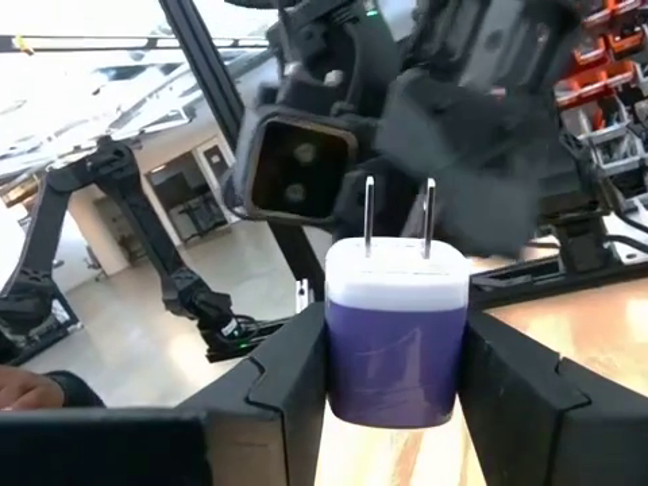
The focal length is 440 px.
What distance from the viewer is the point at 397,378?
0.283ft

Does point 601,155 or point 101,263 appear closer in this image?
point 601,155

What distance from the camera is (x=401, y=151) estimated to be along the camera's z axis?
0.149 metres

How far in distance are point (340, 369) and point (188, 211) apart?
16.777 feet

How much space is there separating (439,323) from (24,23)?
3.539m

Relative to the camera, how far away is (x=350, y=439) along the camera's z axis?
437 millimetres

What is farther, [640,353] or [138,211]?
[138,211]

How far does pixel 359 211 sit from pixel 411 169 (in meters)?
0.052

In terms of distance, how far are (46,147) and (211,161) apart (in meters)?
1.555

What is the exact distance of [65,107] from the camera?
4341mm

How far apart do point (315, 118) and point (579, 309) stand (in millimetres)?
412

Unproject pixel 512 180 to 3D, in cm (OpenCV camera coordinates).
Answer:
(5.7, -1.9, 12.9)

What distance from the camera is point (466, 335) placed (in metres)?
0.087

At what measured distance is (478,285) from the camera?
21.86 inches

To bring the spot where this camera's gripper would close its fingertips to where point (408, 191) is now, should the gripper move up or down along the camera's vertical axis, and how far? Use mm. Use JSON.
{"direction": "up", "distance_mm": 40}

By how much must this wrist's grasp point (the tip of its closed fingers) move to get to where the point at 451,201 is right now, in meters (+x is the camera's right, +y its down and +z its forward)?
(0.020, -0.030, 0.012)

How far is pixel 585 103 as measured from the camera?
73.04 inches

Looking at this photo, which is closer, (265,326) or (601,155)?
(265,326)

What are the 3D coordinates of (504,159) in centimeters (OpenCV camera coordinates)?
(6.0, -2.7, 14.0)

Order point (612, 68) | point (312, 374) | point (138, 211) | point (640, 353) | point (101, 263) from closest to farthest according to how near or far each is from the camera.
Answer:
1. point (312, 374)
2. point (640, 353)
3. point (138, 211)
4. point (612, 68)
5. point (101, 263)

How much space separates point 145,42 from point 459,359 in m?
4.026

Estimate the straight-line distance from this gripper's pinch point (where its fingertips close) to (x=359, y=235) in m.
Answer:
0.091

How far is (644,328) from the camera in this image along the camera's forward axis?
0.390 m

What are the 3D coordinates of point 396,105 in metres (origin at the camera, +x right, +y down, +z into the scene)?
(0.025, -0.047, 0.150)

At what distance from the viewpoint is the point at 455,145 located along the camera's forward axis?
0.476 ft

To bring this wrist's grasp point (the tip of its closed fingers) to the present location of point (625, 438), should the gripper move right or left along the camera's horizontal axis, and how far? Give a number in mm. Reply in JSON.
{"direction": "right", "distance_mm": 16}

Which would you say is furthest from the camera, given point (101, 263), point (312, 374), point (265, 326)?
point (101, 263)
